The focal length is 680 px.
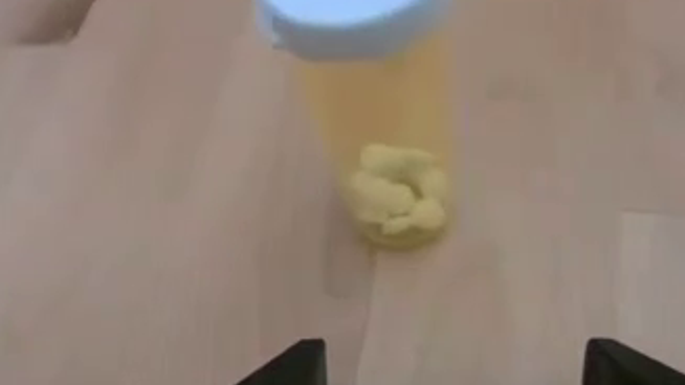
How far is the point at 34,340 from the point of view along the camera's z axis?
0.144 meters

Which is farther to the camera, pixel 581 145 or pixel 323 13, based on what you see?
pixel 581 145

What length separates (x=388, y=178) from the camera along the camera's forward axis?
118 millimetres

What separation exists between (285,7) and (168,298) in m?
0.074

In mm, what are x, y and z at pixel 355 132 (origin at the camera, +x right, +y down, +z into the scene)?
(2, -9, 108)

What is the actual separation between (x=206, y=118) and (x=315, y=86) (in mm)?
73

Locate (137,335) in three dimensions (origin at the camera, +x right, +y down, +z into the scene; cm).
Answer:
(-4.2, 2.9, 13.9)

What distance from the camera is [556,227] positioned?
0.438 feet

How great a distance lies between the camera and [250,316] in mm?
136

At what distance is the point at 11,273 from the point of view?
155 millimetres

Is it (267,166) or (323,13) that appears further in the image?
(267,166)

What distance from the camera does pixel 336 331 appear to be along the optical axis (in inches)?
5.15

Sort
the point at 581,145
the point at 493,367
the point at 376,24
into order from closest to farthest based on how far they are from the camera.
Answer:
1. the point at 376,24
2. the point at 493,367
3. the point at 581,145

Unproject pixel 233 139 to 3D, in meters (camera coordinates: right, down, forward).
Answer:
(-0.025, -0.012, 0.163)

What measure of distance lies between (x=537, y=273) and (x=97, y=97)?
119 millimetres

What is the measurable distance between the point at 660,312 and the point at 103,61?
0.150 m

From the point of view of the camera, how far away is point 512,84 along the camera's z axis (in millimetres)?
156

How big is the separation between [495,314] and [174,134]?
3.48 inches

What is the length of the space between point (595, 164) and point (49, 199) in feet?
0.408

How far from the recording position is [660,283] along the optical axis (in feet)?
0.403

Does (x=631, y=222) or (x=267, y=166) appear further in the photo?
(x=267, y=166)

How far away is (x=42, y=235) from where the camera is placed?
0.159 m

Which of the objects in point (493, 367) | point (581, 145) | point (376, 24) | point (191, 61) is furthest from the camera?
point (191, 61)
